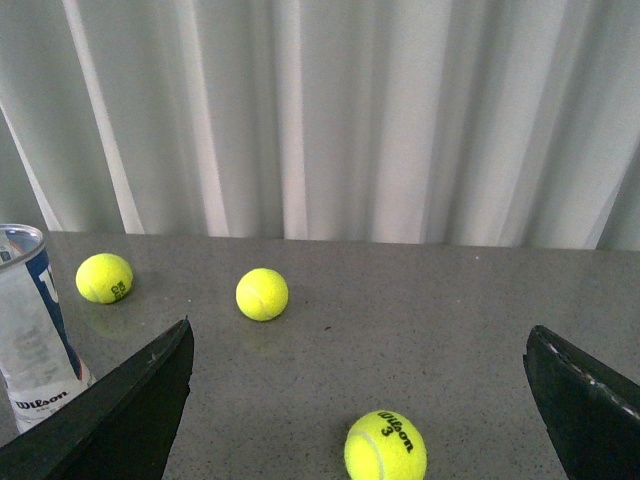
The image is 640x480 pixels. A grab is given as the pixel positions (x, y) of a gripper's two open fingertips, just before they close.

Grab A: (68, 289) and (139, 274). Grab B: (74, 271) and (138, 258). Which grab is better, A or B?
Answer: A

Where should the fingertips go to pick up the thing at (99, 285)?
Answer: [[70, 285], [138, 272]]

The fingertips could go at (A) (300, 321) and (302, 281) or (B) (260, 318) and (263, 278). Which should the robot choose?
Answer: B

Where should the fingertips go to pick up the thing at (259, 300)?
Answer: [[230, 293], [294, 295]]

